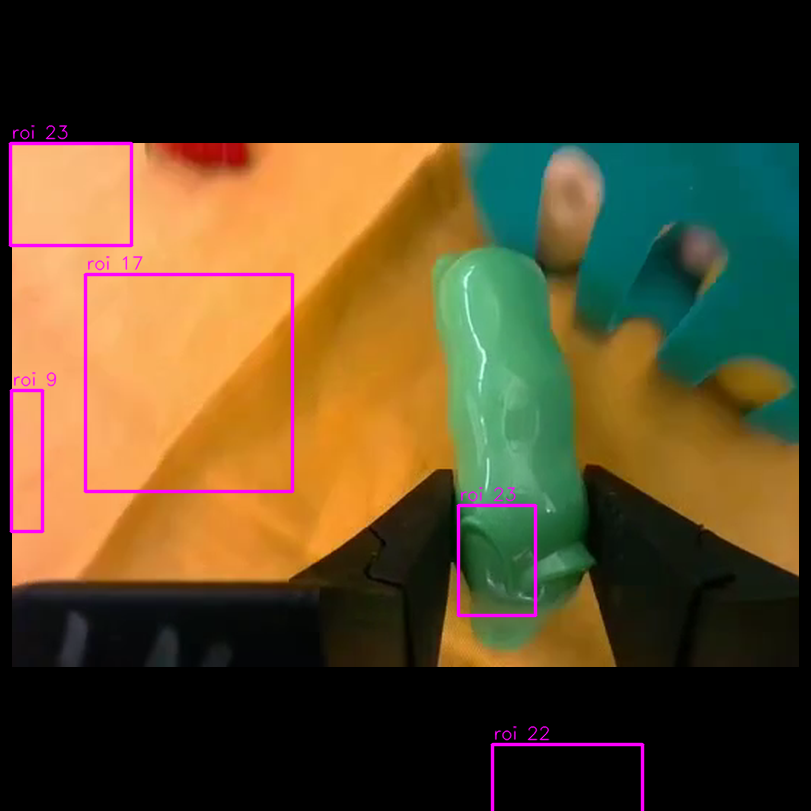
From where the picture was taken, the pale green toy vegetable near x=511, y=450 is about 92 millimetres away.
